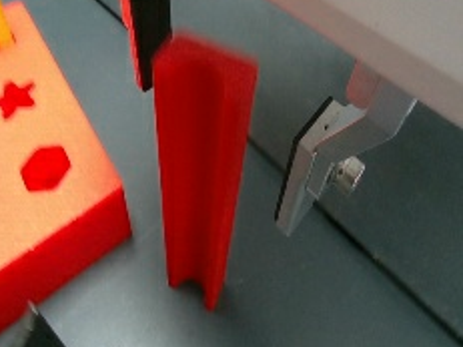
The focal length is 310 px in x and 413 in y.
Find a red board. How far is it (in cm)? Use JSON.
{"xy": [203, 91], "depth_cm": 13.6}
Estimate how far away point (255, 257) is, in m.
0.258
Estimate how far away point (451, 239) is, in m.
0.226
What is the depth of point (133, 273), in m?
0.247
